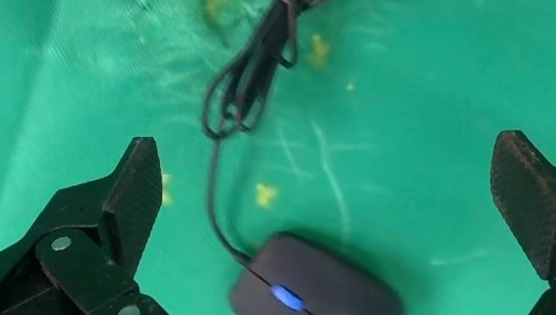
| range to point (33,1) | 21.1 centimetres |
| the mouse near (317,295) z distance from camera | 29.7 centimetres |
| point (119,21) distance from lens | 22.2 centimetres |
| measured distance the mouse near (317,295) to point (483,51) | 16.0 centimetres |
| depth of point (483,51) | 27.6 centimetres |
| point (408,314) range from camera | 34.0 centimetres |
